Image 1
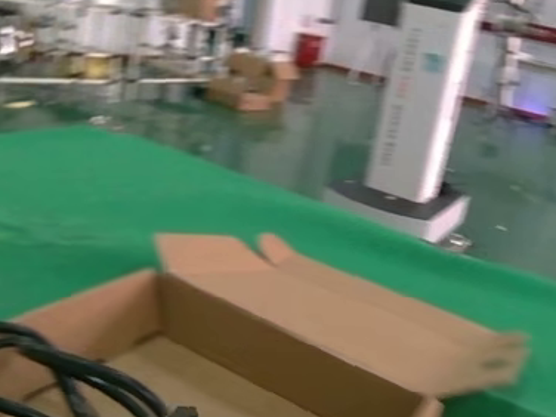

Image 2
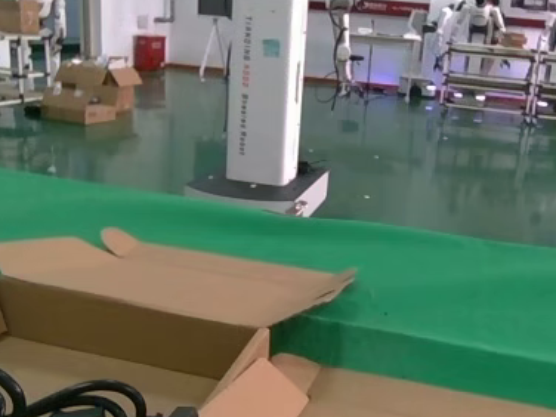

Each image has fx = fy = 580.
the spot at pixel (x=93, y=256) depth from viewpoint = 0.66 m
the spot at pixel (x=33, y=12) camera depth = 5.04 m
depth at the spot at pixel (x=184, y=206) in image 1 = 0.76 m
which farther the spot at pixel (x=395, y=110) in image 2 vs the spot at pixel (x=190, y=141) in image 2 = the spot at pixel (x=395, y=110) in image 2
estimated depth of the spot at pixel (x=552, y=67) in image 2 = 5.59 m
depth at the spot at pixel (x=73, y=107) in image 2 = 4.96 m
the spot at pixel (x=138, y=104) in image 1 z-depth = 4.79 m
